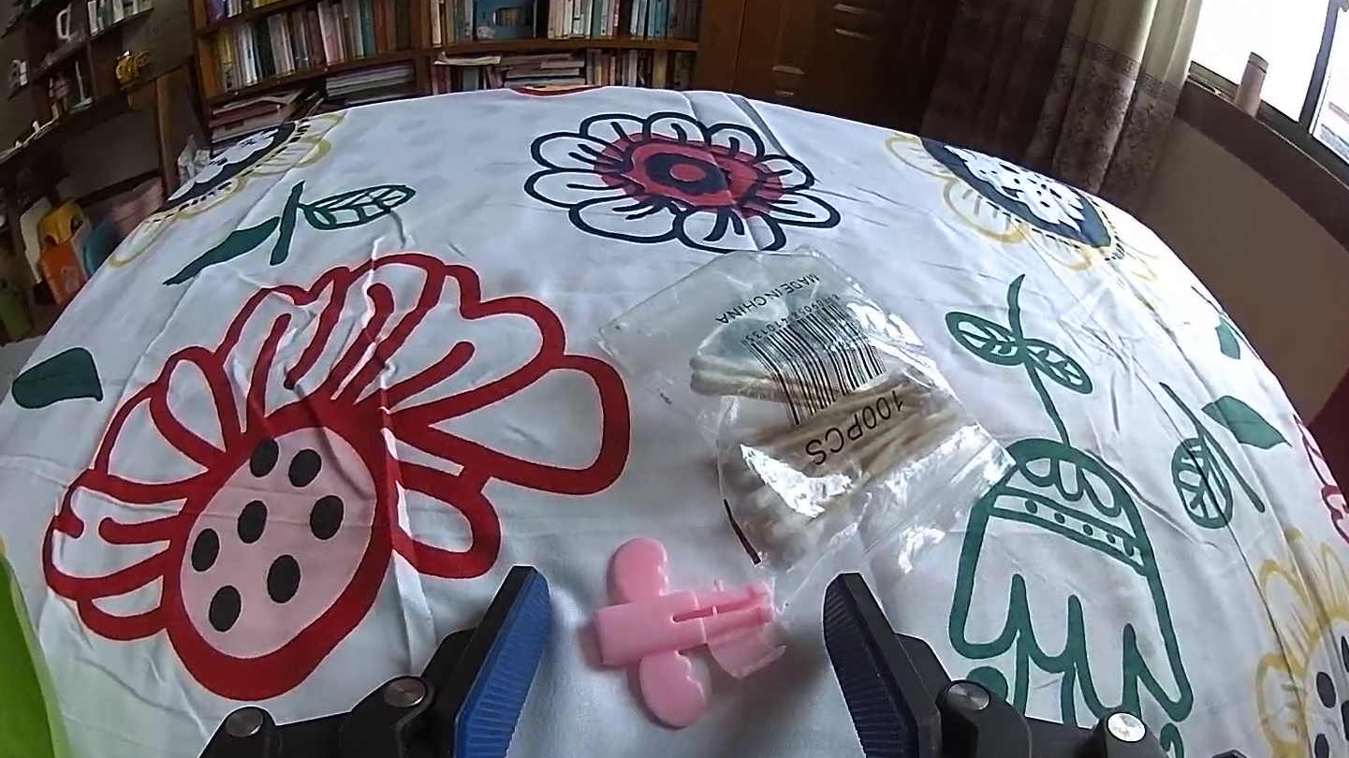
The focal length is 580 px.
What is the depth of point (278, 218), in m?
0.216
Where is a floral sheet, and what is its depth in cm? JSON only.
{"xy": [335, 393], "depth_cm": 15.0}
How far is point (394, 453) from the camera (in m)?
0.139
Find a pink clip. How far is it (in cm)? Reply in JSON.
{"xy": [652, 621], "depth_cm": 12.0}
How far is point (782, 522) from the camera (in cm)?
13.6
